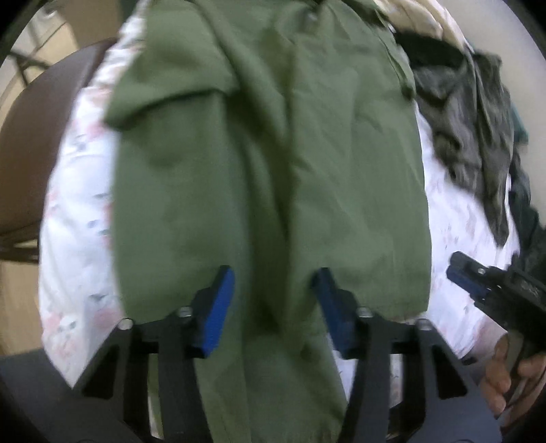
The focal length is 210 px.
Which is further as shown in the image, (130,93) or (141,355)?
(130,93)

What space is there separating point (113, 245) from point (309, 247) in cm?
13.9

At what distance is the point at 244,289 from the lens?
5.48 inches

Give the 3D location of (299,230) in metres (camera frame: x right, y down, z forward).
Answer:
(0.016, 0.007, 0.131)

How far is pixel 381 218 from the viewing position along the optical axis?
0.19 metres

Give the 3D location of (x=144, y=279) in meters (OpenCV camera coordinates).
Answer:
(-0.089, 0.042, 0.120)

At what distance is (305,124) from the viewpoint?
14.3cm

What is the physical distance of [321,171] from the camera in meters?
0.14

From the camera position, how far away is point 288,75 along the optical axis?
148 millimetres

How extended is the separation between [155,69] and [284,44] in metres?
0.12

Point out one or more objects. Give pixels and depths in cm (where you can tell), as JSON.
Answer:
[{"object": "olive green pants", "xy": [270, 164], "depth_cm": 14.9}, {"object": "floral bedsheet", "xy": [78, 218]}]

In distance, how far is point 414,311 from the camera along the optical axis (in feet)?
0.61

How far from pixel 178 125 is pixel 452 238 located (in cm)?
37.2

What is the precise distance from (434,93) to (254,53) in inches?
13.35

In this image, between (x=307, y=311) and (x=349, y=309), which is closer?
(x=349, y=309)

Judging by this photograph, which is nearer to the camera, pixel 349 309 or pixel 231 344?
pixel 349 309

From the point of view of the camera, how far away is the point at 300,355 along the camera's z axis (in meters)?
0.14

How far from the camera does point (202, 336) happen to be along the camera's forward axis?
0.07 meters
